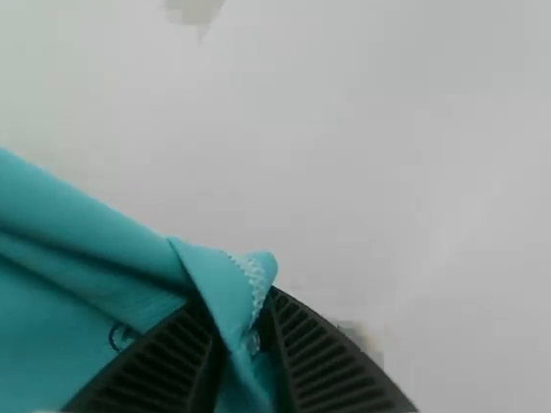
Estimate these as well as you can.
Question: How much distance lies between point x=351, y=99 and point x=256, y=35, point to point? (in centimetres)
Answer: Roughly 15.2 cm.

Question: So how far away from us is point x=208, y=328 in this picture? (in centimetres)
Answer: Roughly 11.1 cm.

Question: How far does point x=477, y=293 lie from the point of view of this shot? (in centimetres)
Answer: Roughly 73.5 cm.

